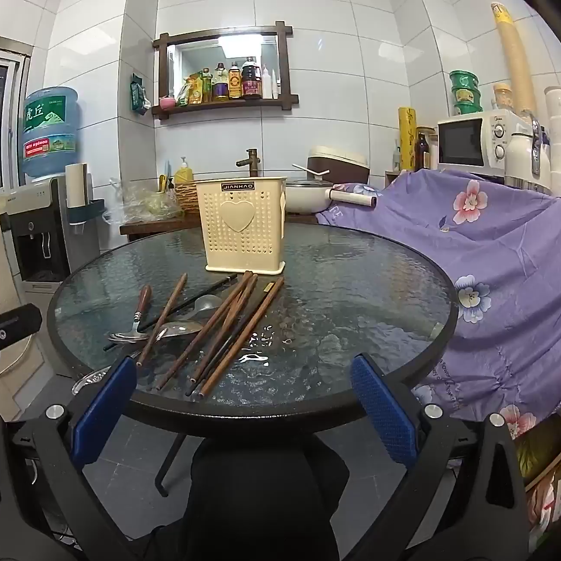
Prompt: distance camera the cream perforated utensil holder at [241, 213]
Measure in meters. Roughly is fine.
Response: It's roughly 0.41 meters from the lens.

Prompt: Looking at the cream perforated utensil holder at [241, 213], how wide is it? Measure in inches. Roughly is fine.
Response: 5 inches

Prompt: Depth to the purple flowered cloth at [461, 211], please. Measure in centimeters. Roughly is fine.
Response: 63 centimeters.

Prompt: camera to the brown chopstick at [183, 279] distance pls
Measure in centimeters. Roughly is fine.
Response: It's 42 centimeters away.

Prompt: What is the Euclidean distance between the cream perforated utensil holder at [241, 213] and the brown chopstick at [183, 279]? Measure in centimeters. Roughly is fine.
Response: Straight line: 14 centimeters.

